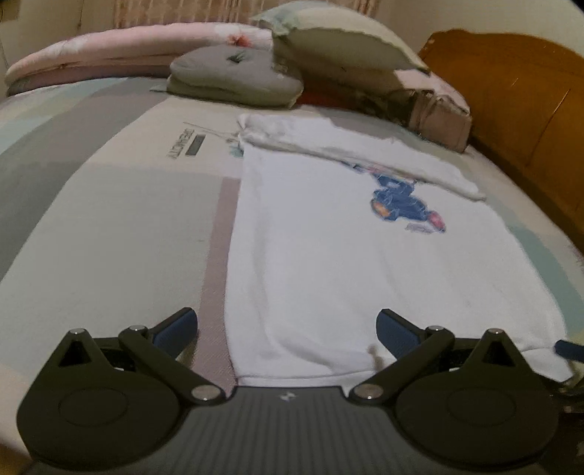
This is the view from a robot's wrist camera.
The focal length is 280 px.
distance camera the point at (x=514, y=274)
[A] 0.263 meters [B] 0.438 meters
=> A
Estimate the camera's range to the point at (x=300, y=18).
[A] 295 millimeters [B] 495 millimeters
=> B
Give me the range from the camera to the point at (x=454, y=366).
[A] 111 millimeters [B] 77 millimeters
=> B
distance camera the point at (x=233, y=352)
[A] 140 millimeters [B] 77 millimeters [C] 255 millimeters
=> A
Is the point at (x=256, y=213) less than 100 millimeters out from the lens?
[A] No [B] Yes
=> A
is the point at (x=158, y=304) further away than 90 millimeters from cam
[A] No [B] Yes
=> B
